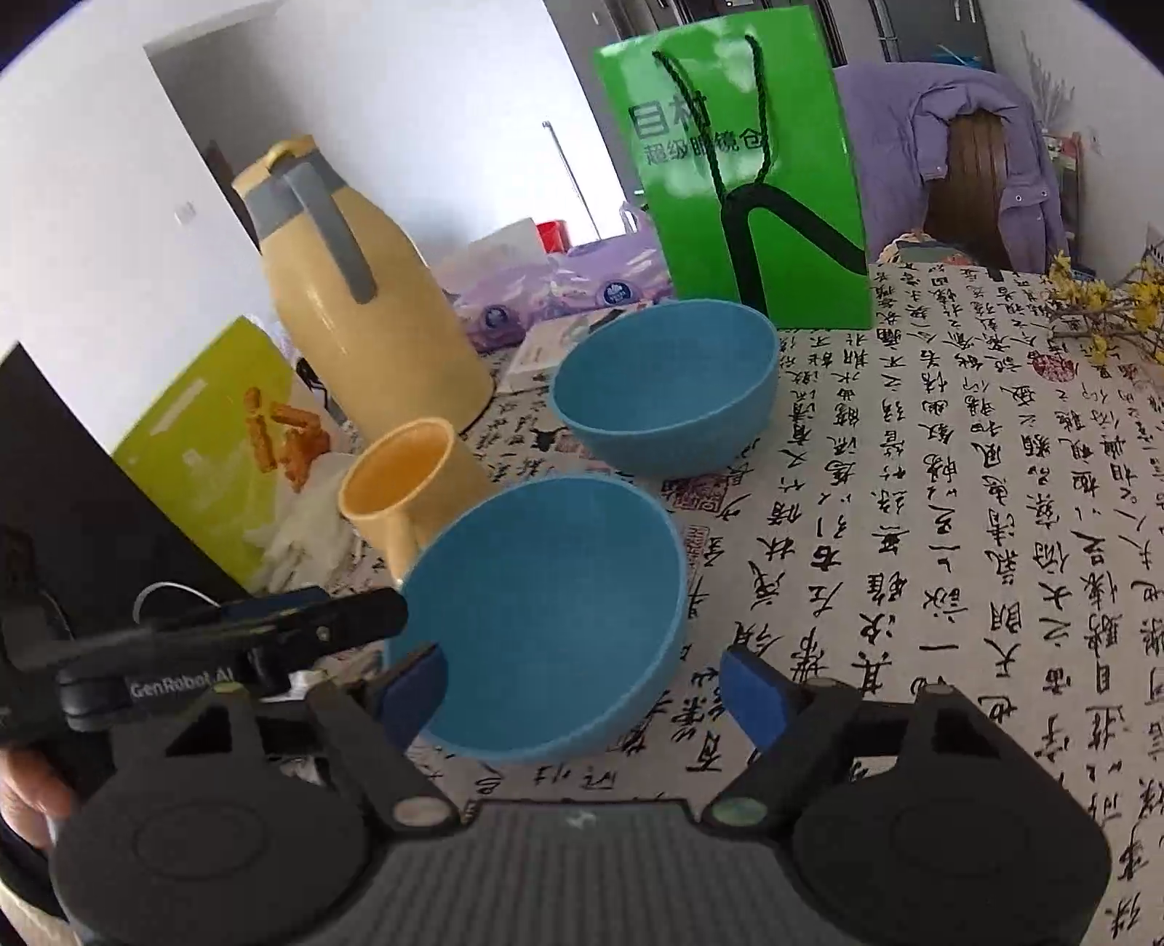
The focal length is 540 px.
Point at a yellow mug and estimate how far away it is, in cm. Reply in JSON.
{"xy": [401, 517], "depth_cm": 30.1}
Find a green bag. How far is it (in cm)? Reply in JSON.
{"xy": [729, 113], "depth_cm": 28.6}
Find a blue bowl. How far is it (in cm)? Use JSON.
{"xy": [668, 388], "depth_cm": 37.8}
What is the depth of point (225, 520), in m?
0.395
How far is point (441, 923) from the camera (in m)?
0.039
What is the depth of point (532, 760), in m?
0.183
